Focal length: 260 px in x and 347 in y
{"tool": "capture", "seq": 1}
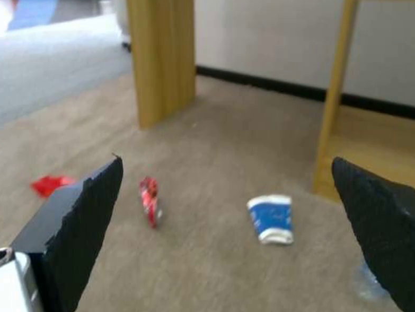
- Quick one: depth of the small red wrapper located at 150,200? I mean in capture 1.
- 65.5 centimetres
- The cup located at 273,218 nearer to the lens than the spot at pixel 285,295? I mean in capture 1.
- nope
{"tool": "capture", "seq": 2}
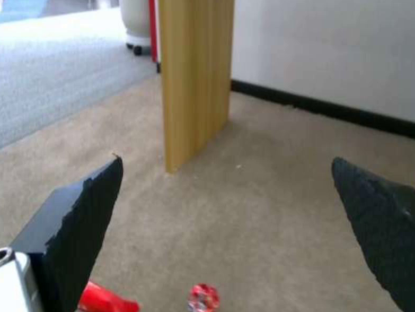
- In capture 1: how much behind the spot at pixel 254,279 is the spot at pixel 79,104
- 72.2 centimetres
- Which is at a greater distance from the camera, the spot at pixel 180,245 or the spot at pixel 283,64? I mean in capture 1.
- the spot at pixel 283,64
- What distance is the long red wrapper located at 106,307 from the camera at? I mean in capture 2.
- 42.6 centimetres
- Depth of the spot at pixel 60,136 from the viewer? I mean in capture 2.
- 92.4 centimetres
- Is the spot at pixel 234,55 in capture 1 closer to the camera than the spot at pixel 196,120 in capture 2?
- nope
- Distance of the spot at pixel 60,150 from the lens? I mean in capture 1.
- 92.2 centimetres
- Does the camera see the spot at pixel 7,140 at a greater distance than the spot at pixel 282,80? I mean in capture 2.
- nope
